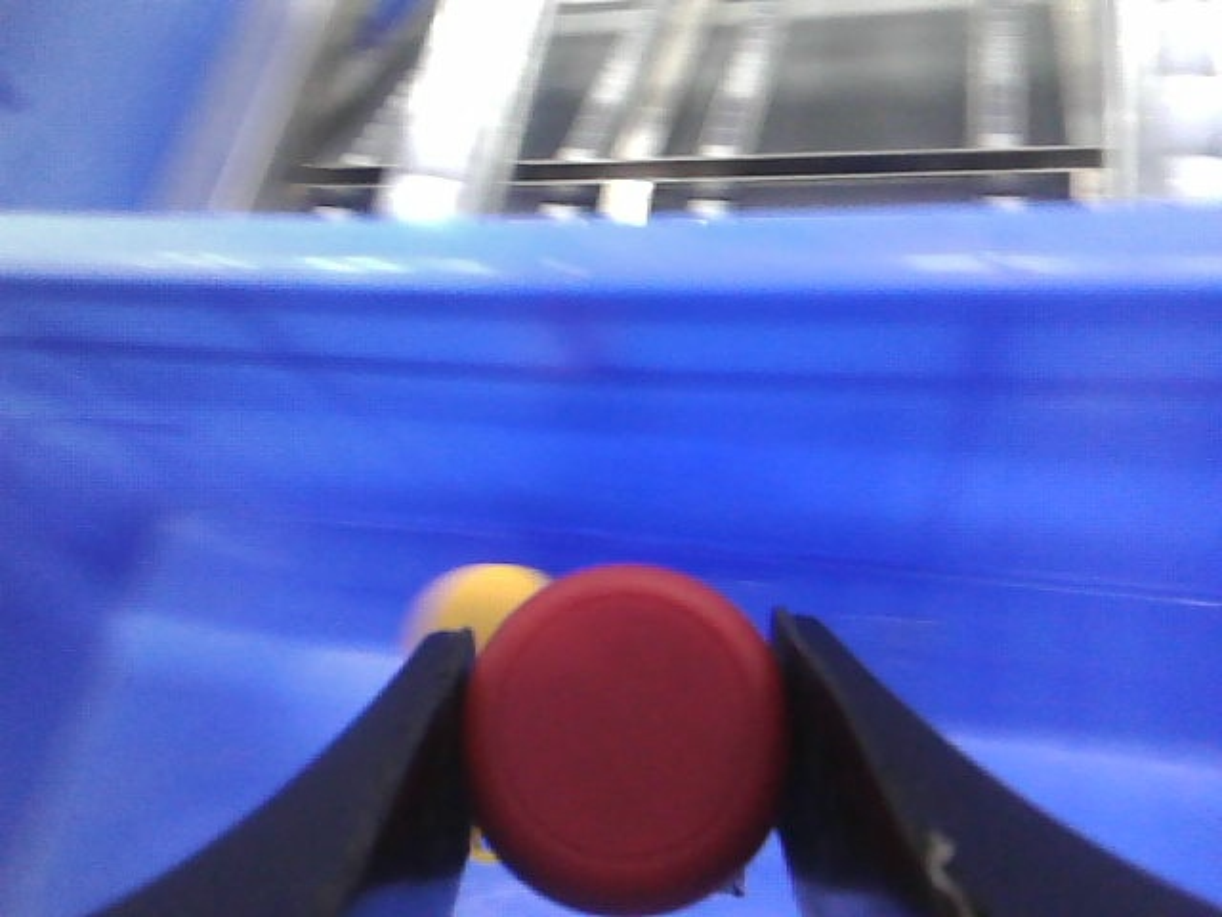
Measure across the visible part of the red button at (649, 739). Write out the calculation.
Actual size ≈ 3.4 cm
Edge pixels: (466, 739), (785, 739)
Apparent size = 785 - 466 = 319 px
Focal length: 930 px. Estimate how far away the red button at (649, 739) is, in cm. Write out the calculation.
Depth = focal length * actual size / apparent size = 930 * 3.4 / 319 = 9.9 cm
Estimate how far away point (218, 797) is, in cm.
27.7
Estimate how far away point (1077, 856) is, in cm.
6.7
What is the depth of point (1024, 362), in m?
0.144
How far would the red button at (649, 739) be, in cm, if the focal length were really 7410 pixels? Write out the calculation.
Depth = focal length * actual size / apparent size = 7410 * 3.4 / 319 = 79.0 cm
